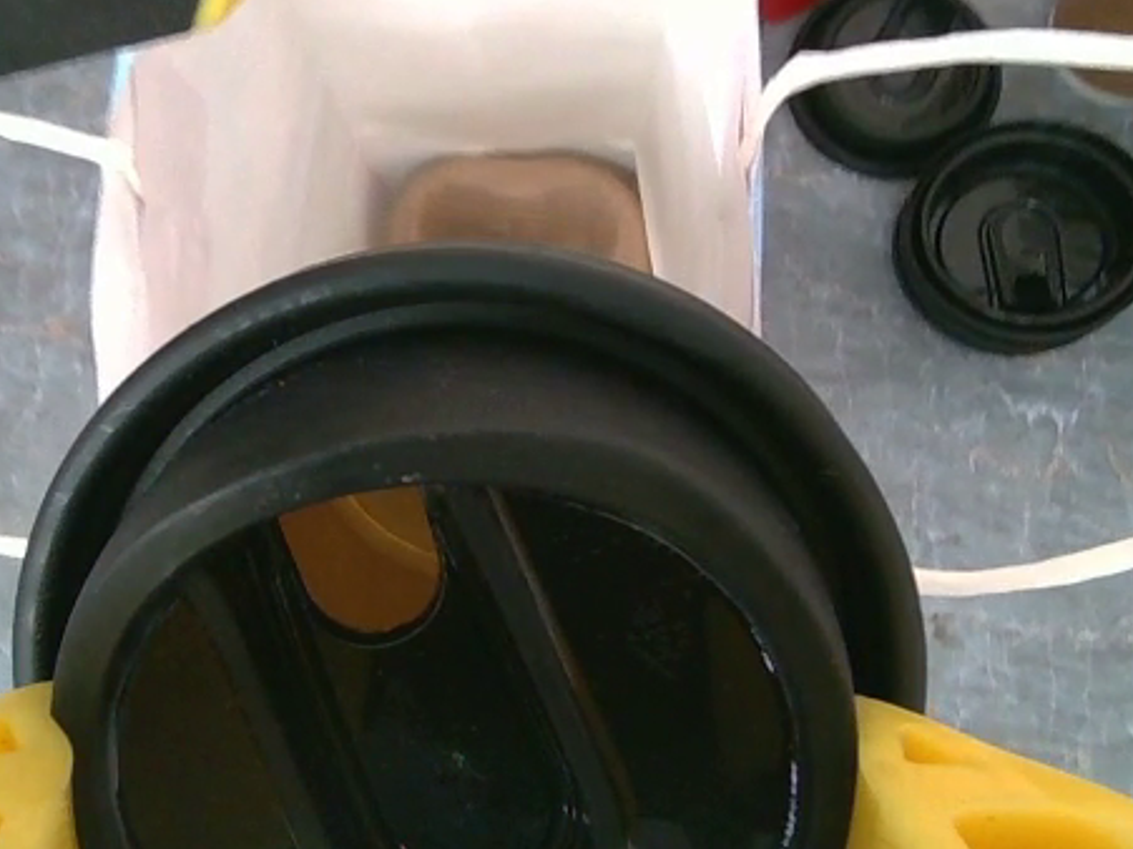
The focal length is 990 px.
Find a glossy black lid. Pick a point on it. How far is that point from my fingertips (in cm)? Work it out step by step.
Where the fingertips would meet: at (481, 753), depth ≈ 9.3 cm
Glossy black lid: at (1028, 242), depth ≈ 38.6 cm
Ahead = object depth - fingertip depth = 38.6 - 9.3 = 29.3 cm
Right of the fingertips ≈ 21.8 cm
Down from the fingertips ≈ -9.1 cm
Total distance = sqrt(ahead^2 + right^2 + down^2) = sqrt(29.3^2 + 21.8^2 + (-9.1)^2) = 37.6 cm
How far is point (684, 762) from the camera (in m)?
0.08
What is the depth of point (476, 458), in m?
0.07
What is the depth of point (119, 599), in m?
0.08
